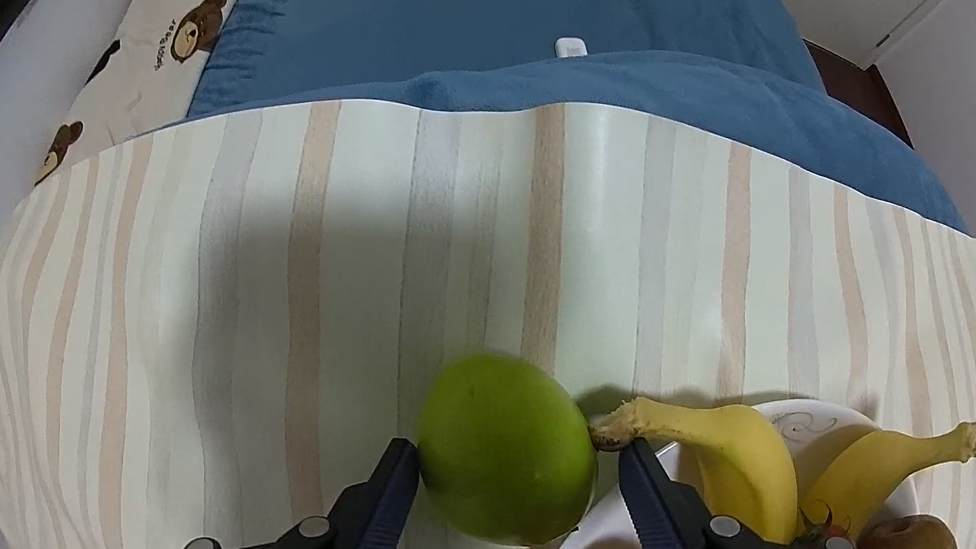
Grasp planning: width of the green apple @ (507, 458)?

It measures about 5.1 cm.

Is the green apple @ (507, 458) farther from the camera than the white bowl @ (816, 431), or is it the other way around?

Looks like the white bowl.

